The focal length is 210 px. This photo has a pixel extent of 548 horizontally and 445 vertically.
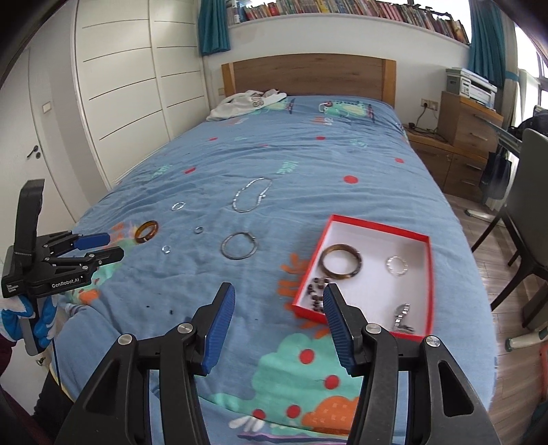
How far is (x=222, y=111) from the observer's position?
140.9 centimetres

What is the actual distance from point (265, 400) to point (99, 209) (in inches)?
35.89

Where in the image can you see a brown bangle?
(341, 266)

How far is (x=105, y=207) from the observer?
0.634 m

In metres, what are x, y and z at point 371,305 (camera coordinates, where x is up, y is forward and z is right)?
(-0.112, 0.294, 0.143)

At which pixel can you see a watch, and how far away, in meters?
(401,317), 0.261 meters

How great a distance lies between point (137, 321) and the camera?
29.6 centimetres

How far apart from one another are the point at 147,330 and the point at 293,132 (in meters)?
0.950

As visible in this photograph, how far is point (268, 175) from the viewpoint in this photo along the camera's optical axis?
2.001 ft

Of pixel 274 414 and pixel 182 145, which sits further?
pixel 182 145

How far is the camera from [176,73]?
1295 millimetres

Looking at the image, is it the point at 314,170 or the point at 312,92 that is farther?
the point at 312,92

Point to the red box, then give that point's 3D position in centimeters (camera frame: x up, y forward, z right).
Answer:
(377, 226), at (1.4, 36.8, 18.5)

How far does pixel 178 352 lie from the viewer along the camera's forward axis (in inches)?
2.31

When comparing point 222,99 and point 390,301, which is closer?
point 390,301

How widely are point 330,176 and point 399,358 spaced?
22.92 inches

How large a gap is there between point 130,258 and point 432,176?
74.56 inches

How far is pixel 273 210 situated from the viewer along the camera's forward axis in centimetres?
48.0

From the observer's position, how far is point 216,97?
5.960ft

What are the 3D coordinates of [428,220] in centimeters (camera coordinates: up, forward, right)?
(3.0, 41.3, 35.7)

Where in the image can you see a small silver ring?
[397,265]
